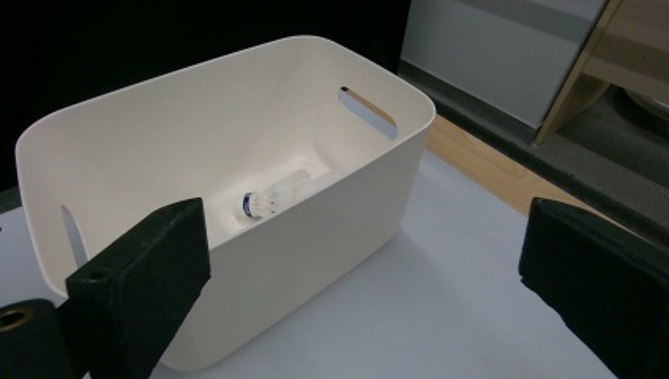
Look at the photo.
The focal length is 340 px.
How much distance separates the camera from the feathered shuttlecock located at (272, 196)?
A: 16.2 cm
B: 70.3 cm
C: 33.8 cm
C

How much distance separates the camera from the surface at (261, 135)?
A: 17.4 cm
B: 79.9 cm
C: 37.3 cm
C

How much distance separates the camera from the surface at (429, 122)?
A: 48.6 cm
B: 23.6 cm
C: 11.5 cm
B

How much distance separates the camera from the surface at (194, 352)?
A: 8.8 cm
B: 5.4 cm
C: 14.4 cm
D: 23.4 cm
D

